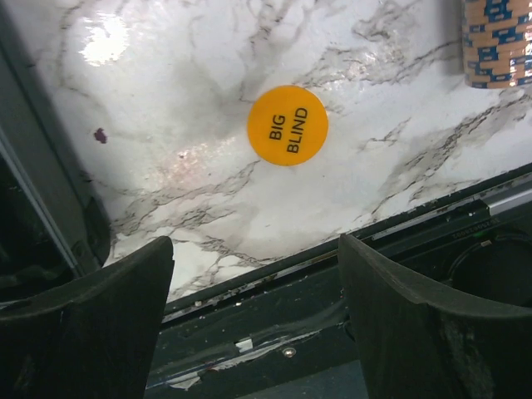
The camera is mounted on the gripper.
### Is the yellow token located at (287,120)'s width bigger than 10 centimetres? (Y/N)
N

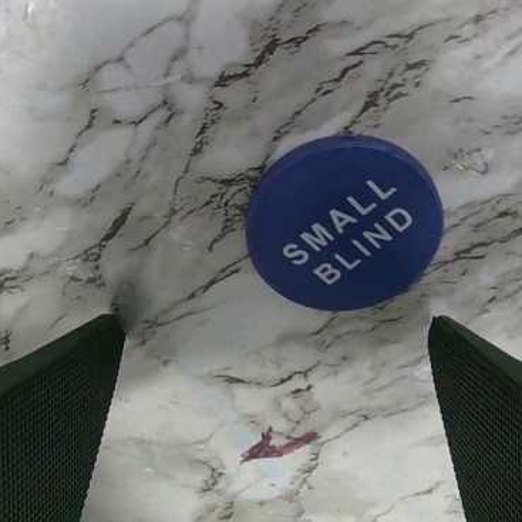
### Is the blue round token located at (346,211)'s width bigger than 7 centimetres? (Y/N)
N

